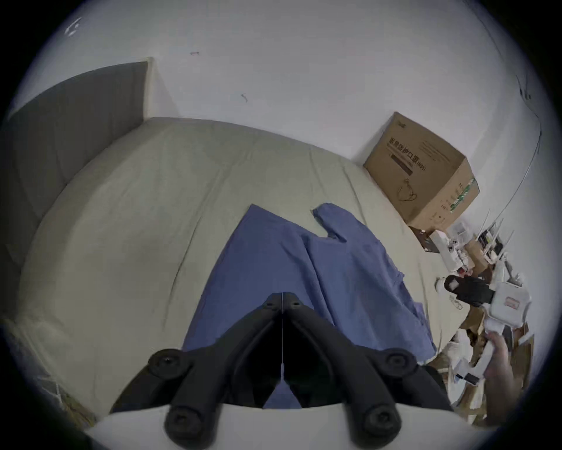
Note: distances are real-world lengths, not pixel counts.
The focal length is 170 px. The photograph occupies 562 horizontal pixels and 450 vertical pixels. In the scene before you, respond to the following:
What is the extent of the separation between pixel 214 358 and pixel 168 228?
1.012 feet

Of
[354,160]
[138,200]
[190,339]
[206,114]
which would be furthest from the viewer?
[354,160]

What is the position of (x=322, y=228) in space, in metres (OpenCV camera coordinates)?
(0.110, 0.006, 0.437)

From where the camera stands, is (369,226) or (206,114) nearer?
(369,226)

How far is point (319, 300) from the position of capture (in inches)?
11.48

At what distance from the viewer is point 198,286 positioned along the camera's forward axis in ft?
0.78

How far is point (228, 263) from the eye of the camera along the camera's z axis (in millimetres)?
285

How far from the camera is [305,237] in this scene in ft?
1.27

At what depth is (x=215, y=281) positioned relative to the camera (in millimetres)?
255

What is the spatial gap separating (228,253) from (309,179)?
429 mm

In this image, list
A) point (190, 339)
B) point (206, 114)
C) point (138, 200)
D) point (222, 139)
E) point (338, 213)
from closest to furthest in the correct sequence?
point (190, 339) → point (138, 200) → point (338, 213) → point (222, 139) → point (206, 114)

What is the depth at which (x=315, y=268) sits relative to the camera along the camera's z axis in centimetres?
33.7

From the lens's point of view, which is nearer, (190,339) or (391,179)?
(190,339)

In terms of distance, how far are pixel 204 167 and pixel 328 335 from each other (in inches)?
19.91

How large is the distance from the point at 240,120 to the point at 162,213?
75.9cm

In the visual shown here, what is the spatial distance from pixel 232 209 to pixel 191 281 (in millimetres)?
191

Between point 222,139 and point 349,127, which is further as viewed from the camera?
point 349,127

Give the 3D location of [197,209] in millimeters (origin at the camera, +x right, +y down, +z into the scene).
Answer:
(-184, -36, 335)

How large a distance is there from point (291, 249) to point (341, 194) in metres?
0.38

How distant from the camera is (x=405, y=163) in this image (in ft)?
2.44

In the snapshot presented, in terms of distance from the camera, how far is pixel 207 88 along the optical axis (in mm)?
626

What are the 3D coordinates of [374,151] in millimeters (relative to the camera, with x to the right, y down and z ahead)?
(666, -527, 992)

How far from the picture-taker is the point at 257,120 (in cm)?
81.7
